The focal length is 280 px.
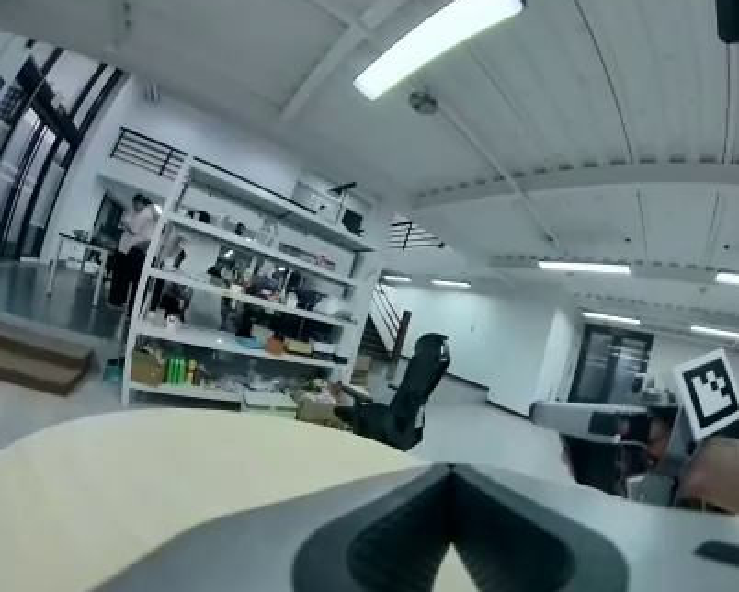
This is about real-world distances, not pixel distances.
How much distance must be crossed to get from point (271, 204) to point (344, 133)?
115.9cm

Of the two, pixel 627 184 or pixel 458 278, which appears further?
pixel 458 278

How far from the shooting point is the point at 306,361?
2.667 m

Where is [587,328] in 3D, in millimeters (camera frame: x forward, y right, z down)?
(4266, 4176, 554)

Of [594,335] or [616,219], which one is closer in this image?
[616,219]

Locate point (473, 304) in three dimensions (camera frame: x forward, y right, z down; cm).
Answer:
(536.5, 208.2, 14.5)

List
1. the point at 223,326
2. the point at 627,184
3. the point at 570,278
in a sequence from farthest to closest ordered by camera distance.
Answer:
the point at 570,278, the point at 223,326, the point at 627,184

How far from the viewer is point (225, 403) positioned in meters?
2.436

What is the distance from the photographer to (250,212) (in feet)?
9.487

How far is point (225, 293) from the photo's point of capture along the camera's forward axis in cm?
230.2

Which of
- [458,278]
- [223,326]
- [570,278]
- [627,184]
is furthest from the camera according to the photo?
[458,278]

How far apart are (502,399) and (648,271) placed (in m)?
3.354

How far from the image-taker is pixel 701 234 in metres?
1.546

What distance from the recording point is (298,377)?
302.5 centimetres

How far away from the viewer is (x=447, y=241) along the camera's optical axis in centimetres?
429.0

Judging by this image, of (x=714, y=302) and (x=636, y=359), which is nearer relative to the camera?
(x=714, y=302)

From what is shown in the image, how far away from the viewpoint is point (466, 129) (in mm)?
2130

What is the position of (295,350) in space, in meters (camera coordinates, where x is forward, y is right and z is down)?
(2.686, -0.716, 0.501)

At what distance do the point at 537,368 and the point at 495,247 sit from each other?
7.536 ft

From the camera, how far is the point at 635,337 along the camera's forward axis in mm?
3542

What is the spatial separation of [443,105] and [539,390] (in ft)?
14.639

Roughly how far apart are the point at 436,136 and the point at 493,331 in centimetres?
376.2

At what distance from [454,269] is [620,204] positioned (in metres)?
3.580
